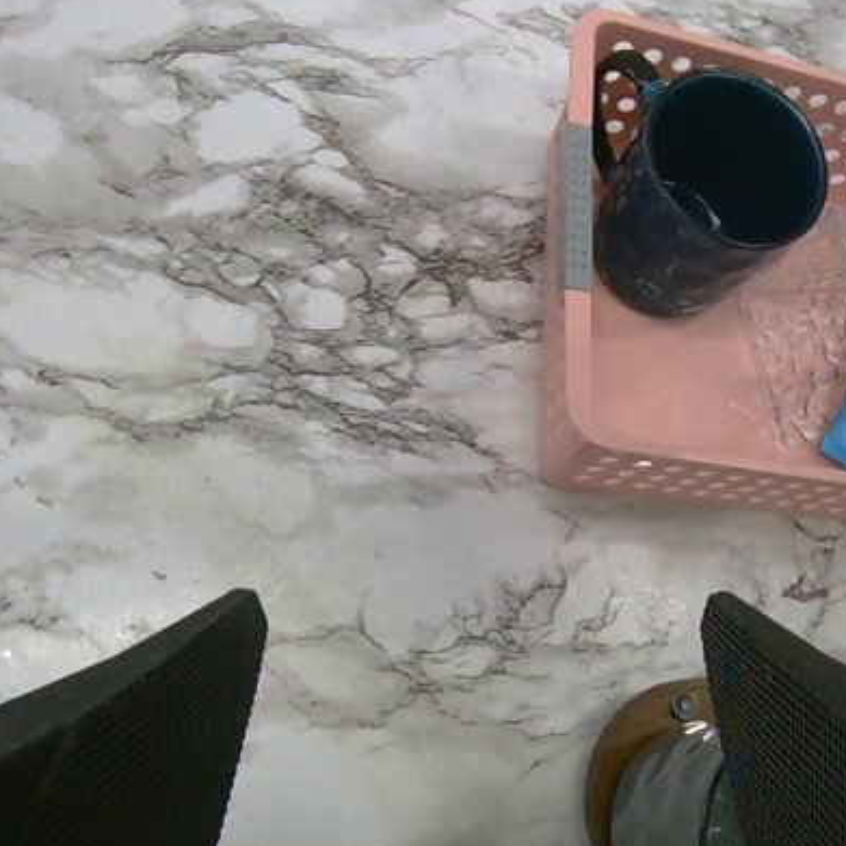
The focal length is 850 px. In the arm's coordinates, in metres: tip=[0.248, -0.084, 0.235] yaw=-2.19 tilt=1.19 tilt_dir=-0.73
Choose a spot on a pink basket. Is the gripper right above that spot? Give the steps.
Pink basket: at (654, 405)
Spot straight below the gripper: (354, 703)
Gap right in the picture ~ 0.140 m
Gap up in the picture ~ 0.148 m
Picture right, in the arm's axes = (cos(yaw), sin(yaw)) = (cos(-2.19), sin(-2.19)) = (-0.580, -0.814)
Picture up, in the arm's axes = (-sin(yaw), cos(yaw)) = (0.814, -0.580)
Move = gap right * picture right + gap up * picture up = 0.140 * (-0.580, -0.814) + 0.148 * (0.814, -0.580) = (0.039, -0.200) m
New position = tip + move = (0.248, -0.084) + (0.039, -0.200) = (0.287, -0.284) m
Length of the move = sqrt(0.039**2 + (-0.200)**2) = 0.204 m
Lined up (within 0.02 m)? 0.204 >= 0.02, so no
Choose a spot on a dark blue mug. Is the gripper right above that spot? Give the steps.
Dark blue mug: at (721, 180)
Spot straight below the gripper: (354, 703)
Gap right in the picture ~ 0.168 m
Gap up in the picture ~ 0.262 m
Picture right, in the arm's axes = (cos(yaw), sin(yaw)) = (cos(-2.19), sin(-2.19)) = (-0.580, -0.814)
Picture up, in the arm's axes = (-sin(yaw), cos(yaw)) = (0.814, -0.580)
Move = gap right * picture right + gap up * picture up = 0.168 * (-0.580, -0.814) + 0.262 * (0.814, -0.580) = (0.116, -0.289) m
New position = tip + move = (0.248, -0.084) + (0.116, -0.289) = (0.364, -0.373) m
Length of the move = sqrt(0.116**2 + (-0.289)**2) = 0.311 m
Lined up (within 0.02 m)? 0.311 >= 0.02, so no
